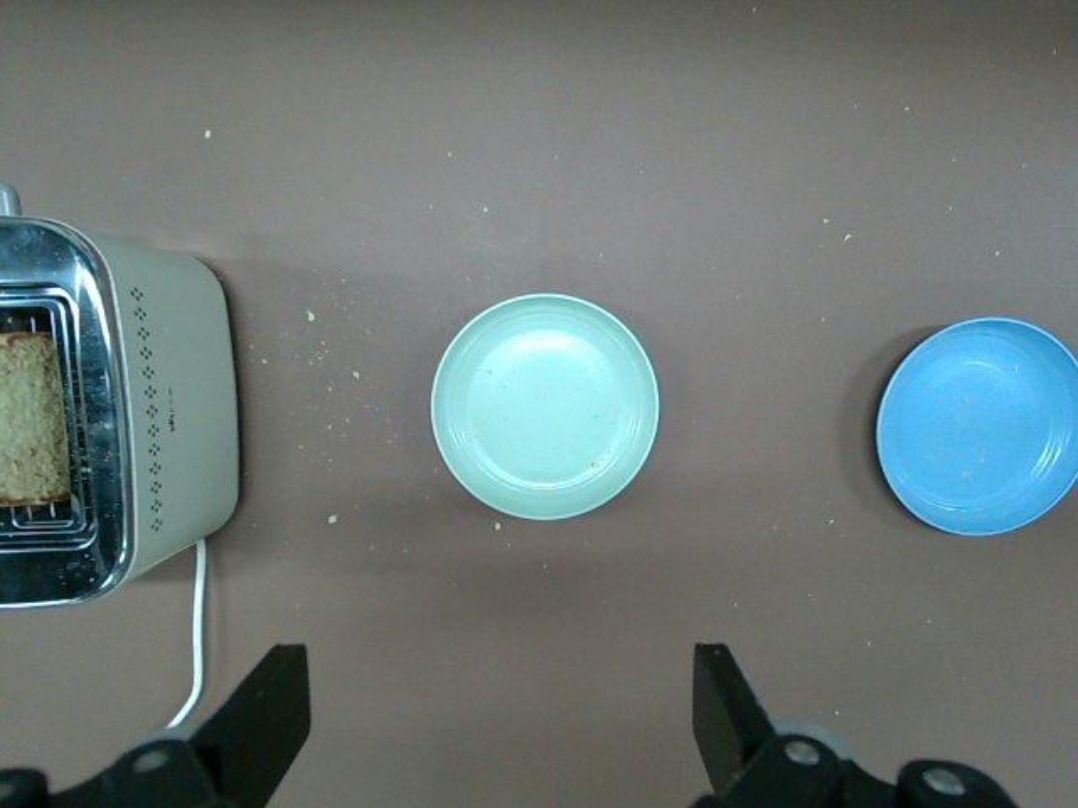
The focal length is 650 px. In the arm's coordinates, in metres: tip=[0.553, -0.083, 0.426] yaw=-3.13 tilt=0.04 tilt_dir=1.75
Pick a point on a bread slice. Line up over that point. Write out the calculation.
Bread slice: at (36, 458)
Spot straight below the gripper: (530, 420)
Gap right in the picture: about -0.303 m
Gap up in the picture: about 0.008 m, after correcting for the viewing angle (in raw pixels, the point is below the landing spot)
Picture right, in the arm's axes = (cos(yaw), sin(yaw)) = (cos(-3.13), sin(-3.13)) = (-1.000, -0.012)
Picture up, in the arm's axes = (-sin(yaw), cos(yaw)) = (0.012, -1.000)
Move = gap right * picture right + gap up * picture up = -0.303 * (-1.000, -0.012) + 0.008 * (0.012, -1.000) = (0.303, -0.004) m
Target = tip + move = (0.553, -0.083) + (0.303, -0.004) = (0.856, -0.087) m
Distance to move = sqrt(0.303^2 + (-0.004)^2) = 0.303 m
Already lined up (within 0.02 m)? 0.303 >= 0.02, so no
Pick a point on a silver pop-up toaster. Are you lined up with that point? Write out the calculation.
Silver pop-up toaster: at (132, 315)
Spot straight below the gripper: (530, 420)
Gap right in the picture: about -0.256 m
Gap up in the picture: about 0.095 m
Picture right, in the arm's axes = (cos(yaw), sin(yaw)) = (cos(-3.13), sin(-3.13)) = (-1.000, -0.012)
Picture up, in the arm's axes = (-sin(yaw), cos(yaw)) = (0.012, -1.000)
Move = gap right * picture right + gap up * picture up = -0.256 * (-1.000, -0.012) + 0.095 * (0.012, -1.000) = (0.257, -0.092) m
Target = tip + move = (0.553, -0.083) + (0.257, -0.092) = (0.810, -0.175) m
Distance to move = sqrt(0.257^2 + (-0.092)^2) = 0.273 m
Lined up (within 0.02 m)? 0.273 >= 0.02, so no
